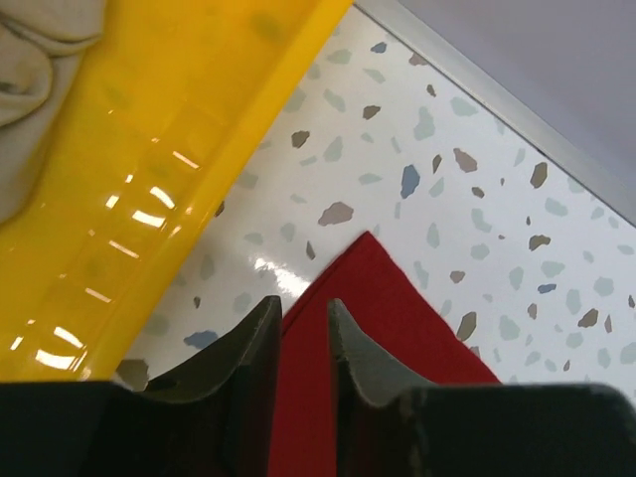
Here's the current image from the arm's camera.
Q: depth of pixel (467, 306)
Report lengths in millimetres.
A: About 256 millimetres.
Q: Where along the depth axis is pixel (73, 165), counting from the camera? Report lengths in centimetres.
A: About 19.3 centimetres.
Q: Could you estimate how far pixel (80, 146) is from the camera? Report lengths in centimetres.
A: About 19.4 centimetres.
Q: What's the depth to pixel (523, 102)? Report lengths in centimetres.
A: About 27.0 centimetres.
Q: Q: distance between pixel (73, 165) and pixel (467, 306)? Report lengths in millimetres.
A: About 244 millimetres.
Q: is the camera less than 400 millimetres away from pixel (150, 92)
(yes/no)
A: Yes.
